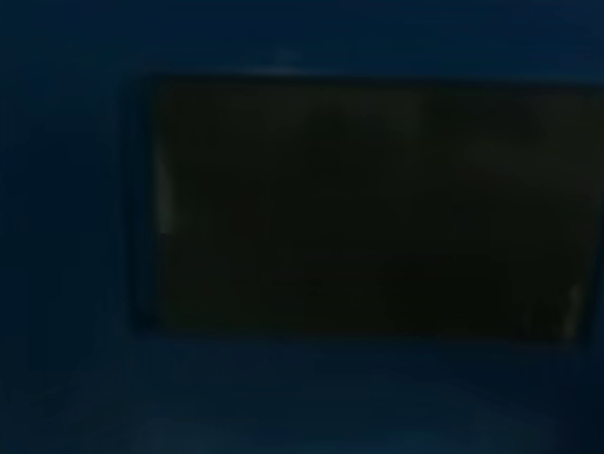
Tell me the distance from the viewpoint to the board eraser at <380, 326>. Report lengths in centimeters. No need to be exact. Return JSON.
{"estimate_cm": 9}

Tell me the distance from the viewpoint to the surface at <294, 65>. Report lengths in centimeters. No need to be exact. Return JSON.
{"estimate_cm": 8}

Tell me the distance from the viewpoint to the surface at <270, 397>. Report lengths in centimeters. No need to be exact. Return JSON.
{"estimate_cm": 9}

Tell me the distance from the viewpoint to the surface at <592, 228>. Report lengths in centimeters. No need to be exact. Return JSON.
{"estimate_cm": 9}

